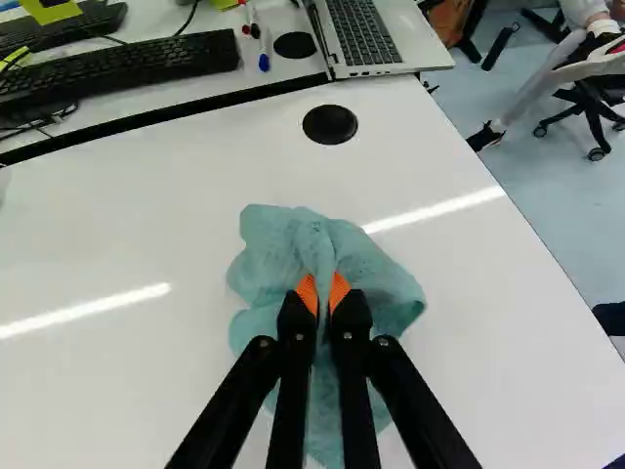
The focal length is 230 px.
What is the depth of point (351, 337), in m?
0.127
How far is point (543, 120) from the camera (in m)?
1.378
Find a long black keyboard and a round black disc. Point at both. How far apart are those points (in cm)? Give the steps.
Long black keyboard: pixel (118, 71), depth ≈ 37.8 cm
Round black disc: pixel (331, 123), depth ≈ 37.4 cm
Gap in the image plane ≈ 36.6 cm
Depth gap = 37.8 − 37.4 = 0.4 cm
Distance = √(gap in the image plane² + depth gap²) = √(36.6² + 0.4²) = 36.6 cm
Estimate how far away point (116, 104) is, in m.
0.391
